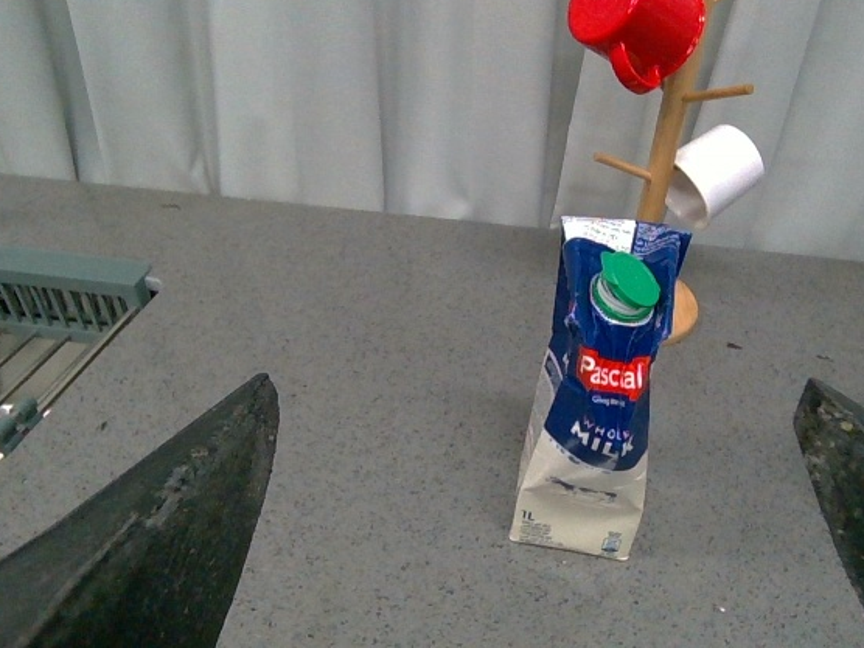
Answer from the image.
Question: find the forward offset of the red mug from the fingertips along the approach axis
Answer: about 35.3cm

Question: What lateral correction lines the TCP up with the milk carton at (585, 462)?
Answer: 4.5cm right

Question: Which way is the red mug from the fingertips, left or right, and how far?
Answer: 9.7cm right

